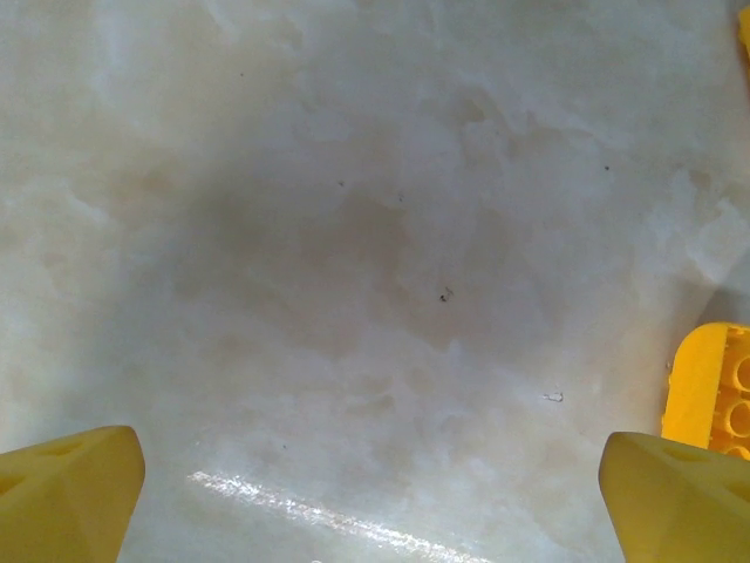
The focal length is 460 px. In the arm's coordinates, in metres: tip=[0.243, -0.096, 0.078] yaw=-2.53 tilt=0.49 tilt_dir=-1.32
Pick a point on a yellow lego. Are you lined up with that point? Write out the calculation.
Yellow lego: at (717, 388)
Going straight down, the gripper lands at: (335, 383)
Gap right in the picture: about 0.130 m
Gap up in the picture: about -0.002 m
Picture right, in the arm's axes = (cos(yaw), sin(yaw)) = (cos(-2.53), sin(-2.53)) = (-0.819, -0.574)
Picture up, in the arm's axes = (-sin(yaw), cos(yaw)) = (0.574, -0.819)
Move = gap right * picture right + gap up * picture up = 0.130 * (-0.819, -0.574) + (-0.002) * (0.574, -0.819) = (-0.108, -0.073) m
New position = tip + move = (0.243, -0.096) + (-0.108, -0.073) = (0.135, -0.169) m
Distance to move = sqrt((-0.108)^2 + (-0.073)^2) = 0.130 m
Lined up (within 0.02 m)? 0.130 >= 0.02, so no
